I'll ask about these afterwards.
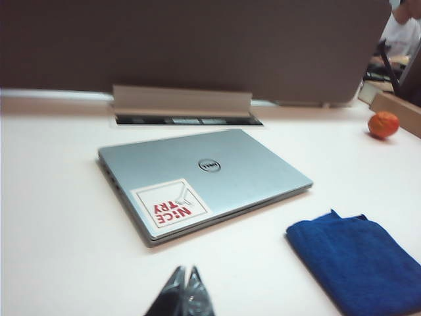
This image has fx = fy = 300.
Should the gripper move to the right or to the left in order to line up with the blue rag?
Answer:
right
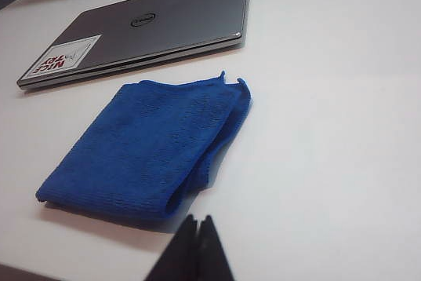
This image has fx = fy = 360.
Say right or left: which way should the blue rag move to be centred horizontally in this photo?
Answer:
right
